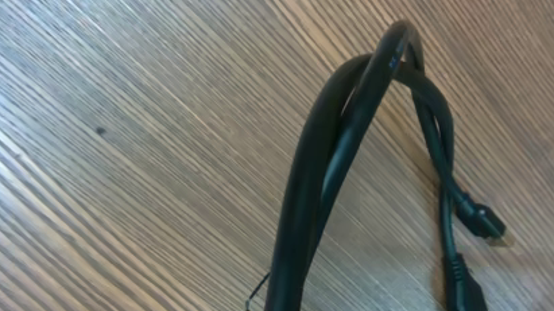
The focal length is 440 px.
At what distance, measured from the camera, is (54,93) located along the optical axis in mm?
187

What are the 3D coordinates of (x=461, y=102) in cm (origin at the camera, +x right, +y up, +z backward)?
(8.7, 2.5, -20.9)

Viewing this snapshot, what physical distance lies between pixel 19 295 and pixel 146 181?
84mm

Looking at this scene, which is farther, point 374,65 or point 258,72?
point 258,72

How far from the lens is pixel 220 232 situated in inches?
8.17

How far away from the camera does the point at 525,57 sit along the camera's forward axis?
0.209 meters

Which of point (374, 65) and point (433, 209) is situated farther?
point (433, 209)

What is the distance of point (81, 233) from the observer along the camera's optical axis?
200 millimetres

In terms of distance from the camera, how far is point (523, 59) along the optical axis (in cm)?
20.9

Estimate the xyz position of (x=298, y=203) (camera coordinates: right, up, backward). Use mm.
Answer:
(4, -9, -76)

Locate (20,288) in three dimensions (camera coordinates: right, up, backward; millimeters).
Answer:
(-122, -63, -202)

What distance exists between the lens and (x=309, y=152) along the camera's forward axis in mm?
79

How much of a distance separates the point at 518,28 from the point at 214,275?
0.605 ft

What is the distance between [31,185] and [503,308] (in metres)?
0.249

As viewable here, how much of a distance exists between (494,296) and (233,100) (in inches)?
6.88

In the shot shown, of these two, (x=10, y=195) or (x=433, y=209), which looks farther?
(x=433, y=209)

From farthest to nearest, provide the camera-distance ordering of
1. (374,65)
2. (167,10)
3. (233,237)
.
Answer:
(233,237)
(167,10)
(374,65)

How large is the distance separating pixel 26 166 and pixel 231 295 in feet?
0.367

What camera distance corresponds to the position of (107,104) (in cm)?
19.0

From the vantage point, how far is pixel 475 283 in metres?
0.227

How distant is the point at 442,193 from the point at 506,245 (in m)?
0.050

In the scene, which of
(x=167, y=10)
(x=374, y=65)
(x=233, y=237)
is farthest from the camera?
(x=233, y=237)

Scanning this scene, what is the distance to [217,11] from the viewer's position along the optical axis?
18.8cm
